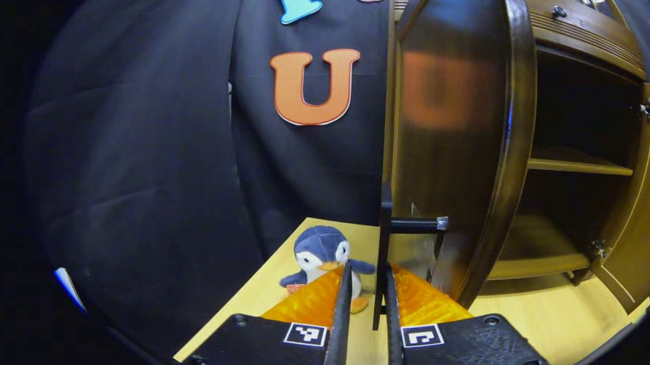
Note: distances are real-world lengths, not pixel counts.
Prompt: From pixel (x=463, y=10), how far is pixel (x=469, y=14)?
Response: Approximately 1.1 centimeters.

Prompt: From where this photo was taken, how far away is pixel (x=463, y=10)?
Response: Looks like 8.0 centimeters.

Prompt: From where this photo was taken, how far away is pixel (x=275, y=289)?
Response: Looks like 50.1 centimeters.

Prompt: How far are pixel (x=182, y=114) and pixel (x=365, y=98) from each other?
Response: Straight line: 56.3 centimeters.

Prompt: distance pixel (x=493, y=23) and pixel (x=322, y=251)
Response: Somewhere around 37.5 centimeters.

